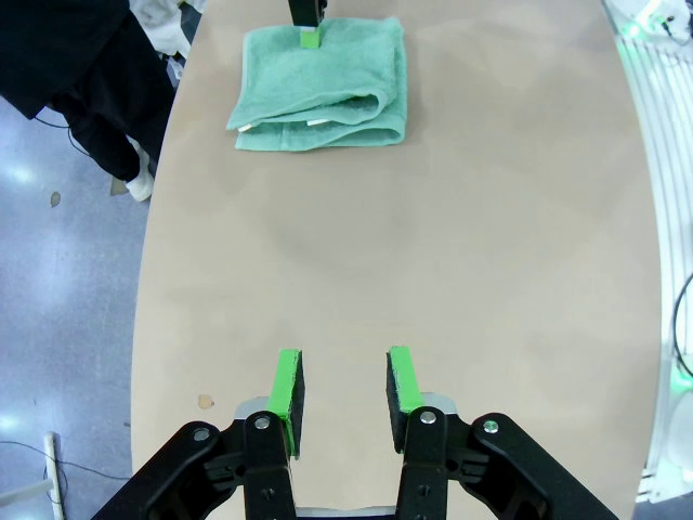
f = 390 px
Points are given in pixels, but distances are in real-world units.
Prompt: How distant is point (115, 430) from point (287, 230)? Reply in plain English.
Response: That's roughly 145.5 cm.

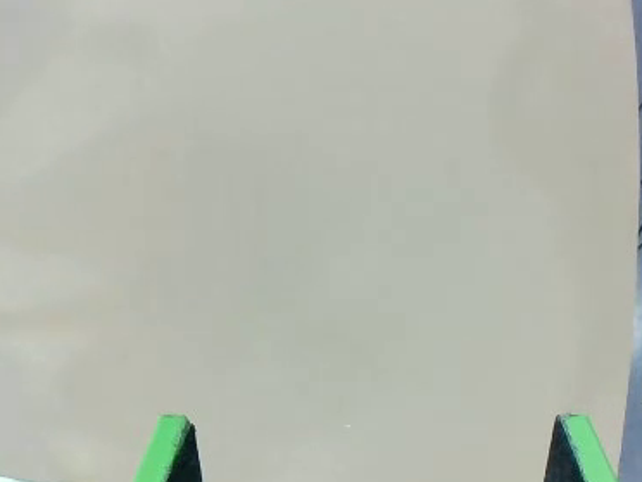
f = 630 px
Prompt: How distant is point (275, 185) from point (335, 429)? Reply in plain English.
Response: That's roughly 24.3 cm.

